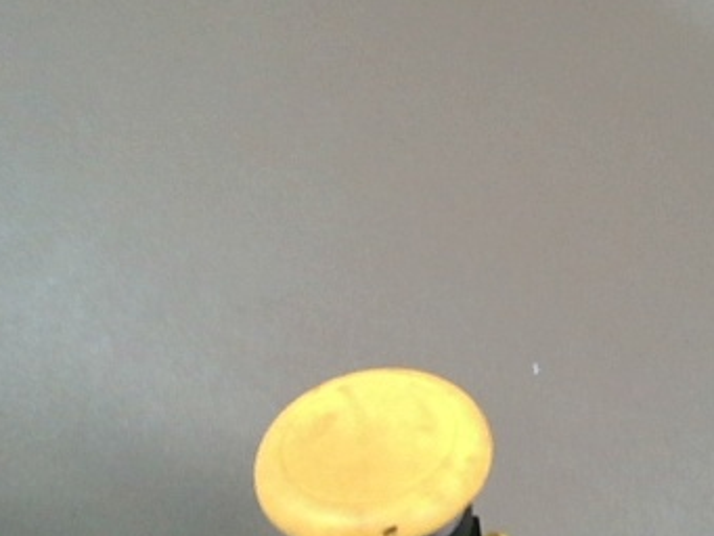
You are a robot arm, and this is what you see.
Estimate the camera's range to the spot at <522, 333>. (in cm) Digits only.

31.4

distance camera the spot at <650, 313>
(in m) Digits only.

0.310

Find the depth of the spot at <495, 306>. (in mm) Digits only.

319

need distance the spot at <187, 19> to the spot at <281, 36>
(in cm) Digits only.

4.3

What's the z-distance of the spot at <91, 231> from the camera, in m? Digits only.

0.352

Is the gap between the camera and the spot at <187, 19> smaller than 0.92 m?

yes

